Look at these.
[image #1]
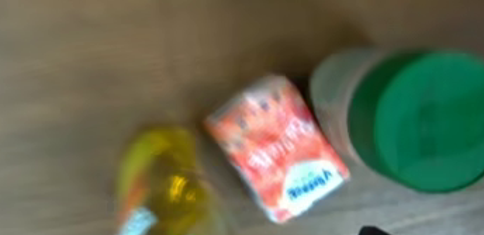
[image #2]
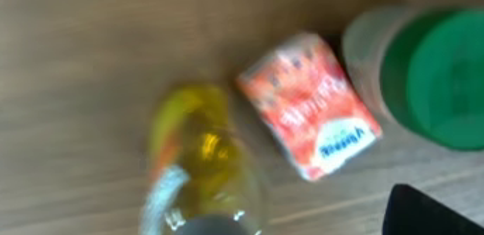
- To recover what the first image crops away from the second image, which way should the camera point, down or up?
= down
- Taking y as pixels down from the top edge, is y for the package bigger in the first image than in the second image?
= yes
